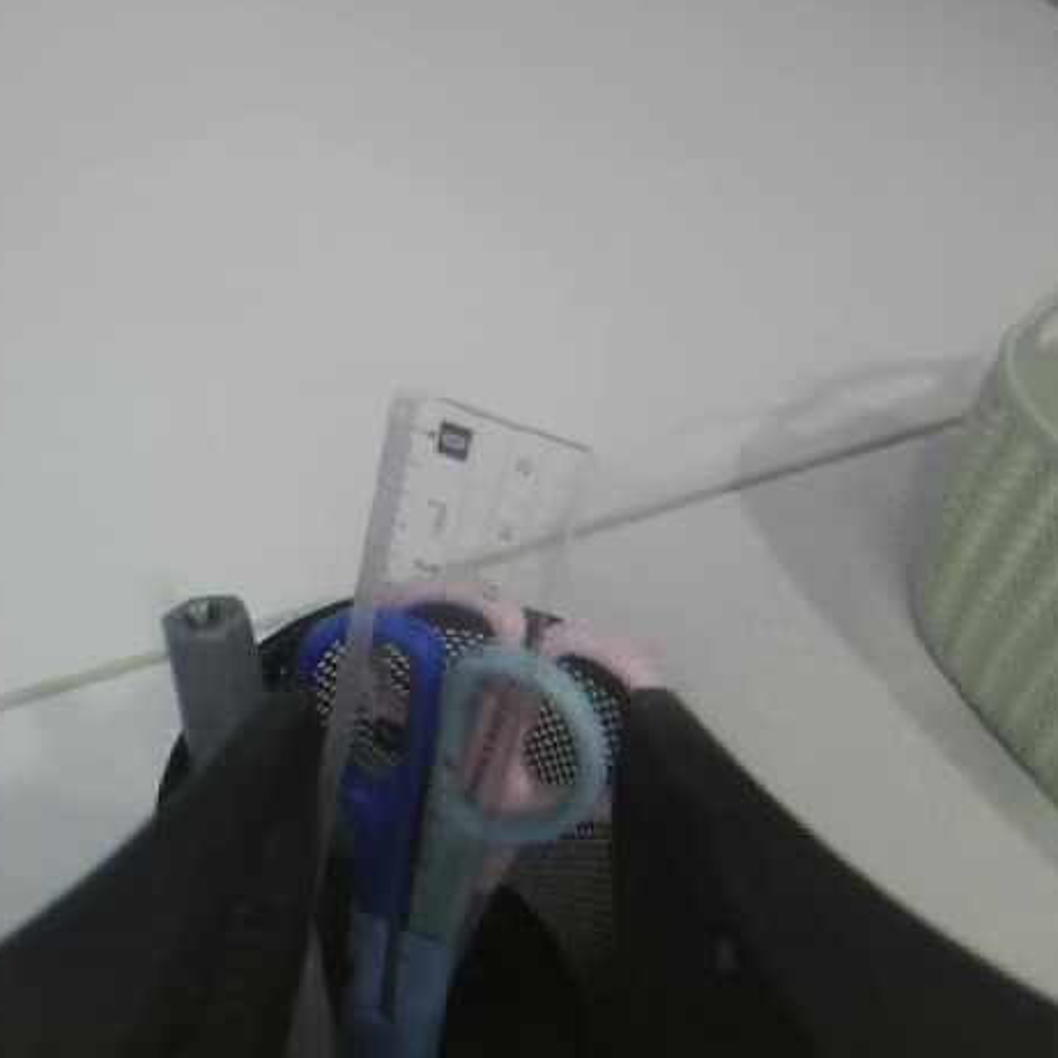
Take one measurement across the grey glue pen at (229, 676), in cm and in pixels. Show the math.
Real size ≈ 1.2 cm
Edges: (175, 687), (260, 671)
Size in the image = √((260 - 175)² + (687 - 671)²) = 86 px
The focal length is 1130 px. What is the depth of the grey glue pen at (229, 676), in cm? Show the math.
Distance from the camera = focal length · real size / size in the image = 1130 · 1.2 / 86 = 15.8 cm
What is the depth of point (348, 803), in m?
0.179
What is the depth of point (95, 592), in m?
0.305
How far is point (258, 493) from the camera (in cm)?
33.6
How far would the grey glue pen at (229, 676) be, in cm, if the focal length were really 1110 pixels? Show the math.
Distance from the camera = focal length · real size / size in the image = 1110 · 1.2 / 86 = 15.5 cm
